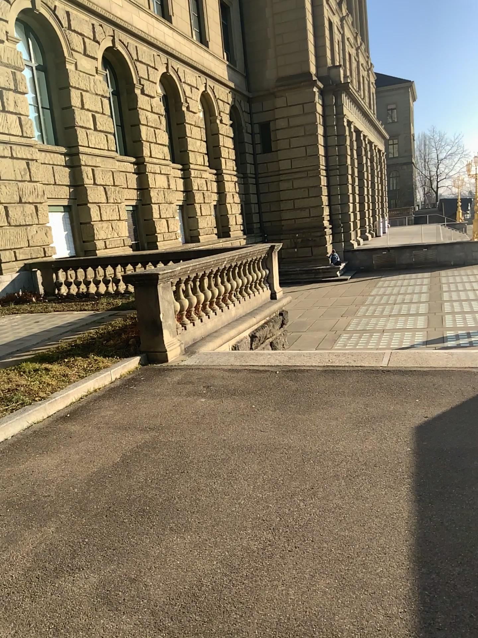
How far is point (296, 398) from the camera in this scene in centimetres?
453

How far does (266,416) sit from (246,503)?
134 cm

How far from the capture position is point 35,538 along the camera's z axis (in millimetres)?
2717

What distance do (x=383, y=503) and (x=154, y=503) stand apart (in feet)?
4.11

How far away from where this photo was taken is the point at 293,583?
223 cm

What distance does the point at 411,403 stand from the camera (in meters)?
4.12

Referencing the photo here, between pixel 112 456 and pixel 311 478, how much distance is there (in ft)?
4.71

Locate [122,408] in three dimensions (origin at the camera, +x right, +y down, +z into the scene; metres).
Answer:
(-1.06, 0.88, 4.82)

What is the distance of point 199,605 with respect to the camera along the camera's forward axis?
213cm

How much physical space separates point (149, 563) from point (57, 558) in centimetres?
47

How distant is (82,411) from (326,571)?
322 centimetres

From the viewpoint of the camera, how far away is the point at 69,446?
3963 millimetres

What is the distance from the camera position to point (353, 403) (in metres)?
4.27

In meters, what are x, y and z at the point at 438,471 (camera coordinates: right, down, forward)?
(1.15, 0.91, 3.04)

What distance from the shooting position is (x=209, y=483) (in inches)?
125

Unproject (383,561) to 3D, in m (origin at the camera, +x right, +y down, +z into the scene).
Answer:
(0.64, 1.09, 2.31)

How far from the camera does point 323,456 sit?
3400 millimetres
